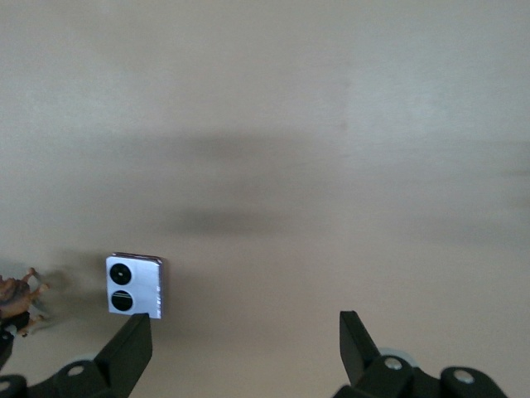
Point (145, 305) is 0.6 inches above the tabletop.
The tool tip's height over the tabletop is 9.4 inches.
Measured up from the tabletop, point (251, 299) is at 0.0 inches.
